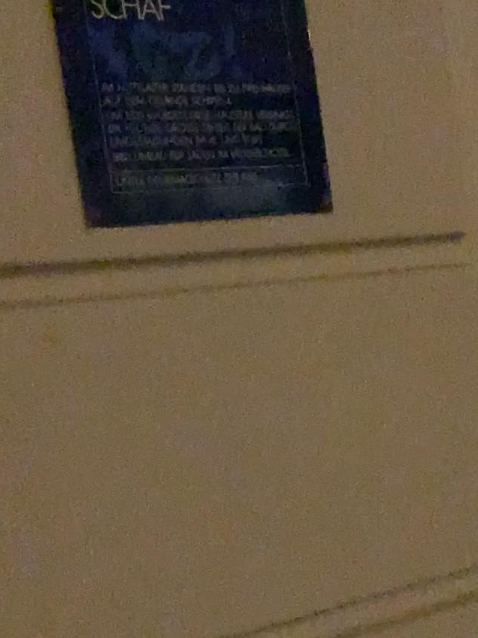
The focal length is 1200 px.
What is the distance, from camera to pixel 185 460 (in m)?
1.14

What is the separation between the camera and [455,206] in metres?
1.36

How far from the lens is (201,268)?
1.18 m

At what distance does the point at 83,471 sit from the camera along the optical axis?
3.57ft

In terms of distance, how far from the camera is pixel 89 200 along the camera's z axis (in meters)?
1.12

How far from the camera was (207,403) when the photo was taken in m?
1.16

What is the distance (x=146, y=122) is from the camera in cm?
115

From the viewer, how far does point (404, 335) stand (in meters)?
1.30

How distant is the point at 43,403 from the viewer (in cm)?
108

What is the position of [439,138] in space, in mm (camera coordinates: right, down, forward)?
(227, -204, 1356)
